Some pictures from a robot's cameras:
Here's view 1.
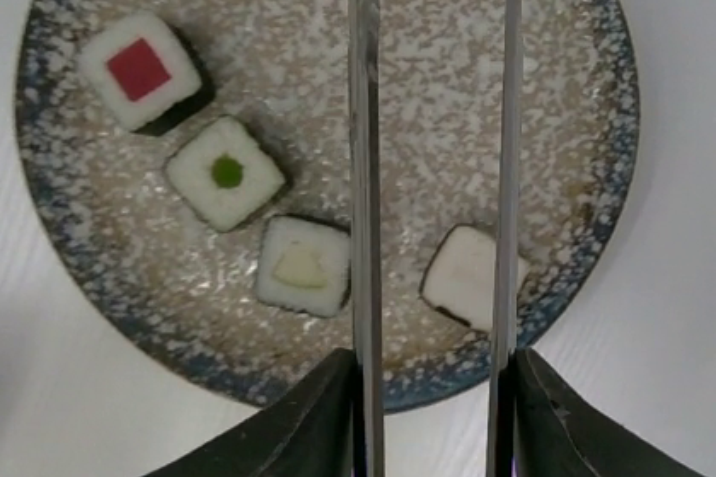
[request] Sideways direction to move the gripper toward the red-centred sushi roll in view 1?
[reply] left
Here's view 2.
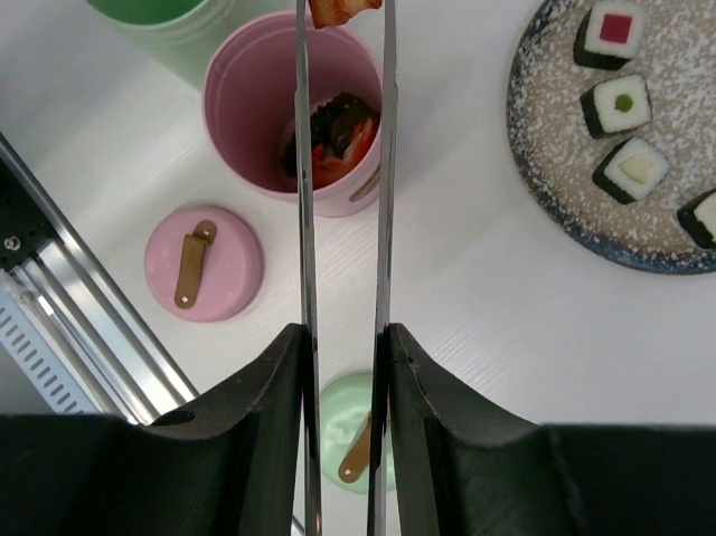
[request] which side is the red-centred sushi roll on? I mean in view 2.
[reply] right
